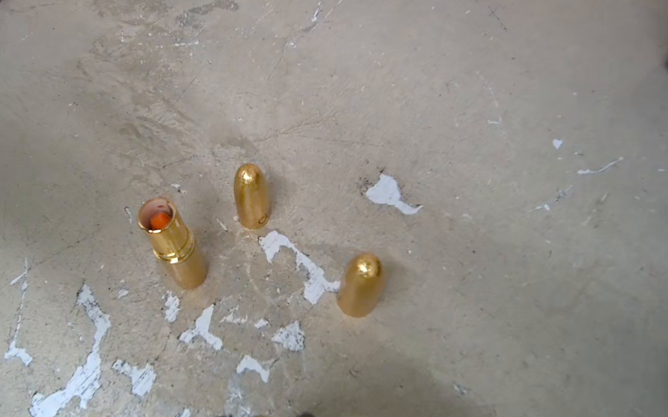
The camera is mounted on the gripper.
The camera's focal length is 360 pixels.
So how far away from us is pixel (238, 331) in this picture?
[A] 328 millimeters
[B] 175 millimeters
[B]

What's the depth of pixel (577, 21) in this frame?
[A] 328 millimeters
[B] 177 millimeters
[A]

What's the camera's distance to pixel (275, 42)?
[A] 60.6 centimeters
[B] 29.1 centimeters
[B]

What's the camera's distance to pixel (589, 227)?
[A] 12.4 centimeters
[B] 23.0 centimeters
[B]

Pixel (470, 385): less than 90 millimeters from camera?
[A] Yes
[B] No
[B]

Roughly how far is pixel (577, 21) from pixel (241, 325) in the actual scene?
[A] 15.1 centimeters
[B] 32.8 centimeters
[B]

